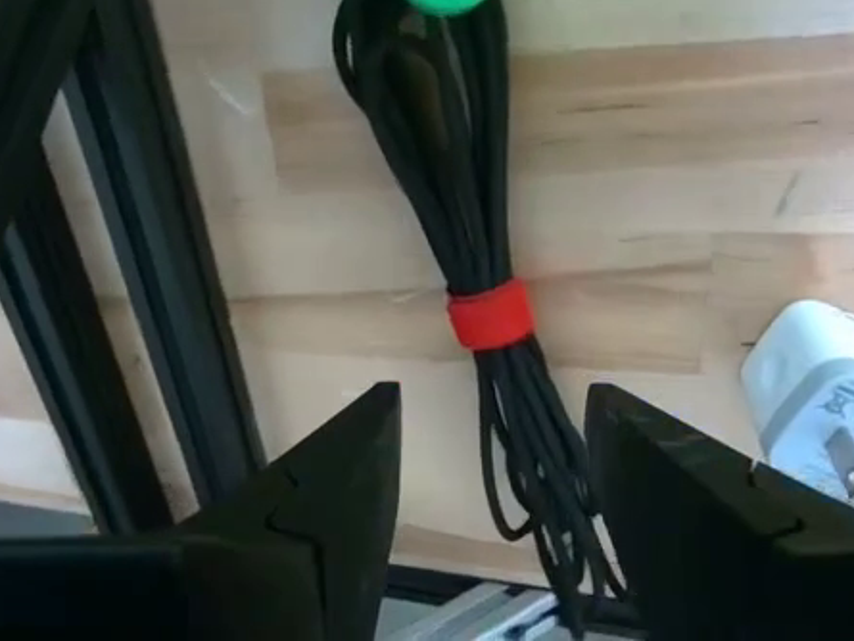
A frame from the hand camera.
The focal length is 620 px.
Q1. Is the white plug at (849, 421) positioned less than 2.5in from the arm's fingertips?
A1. No

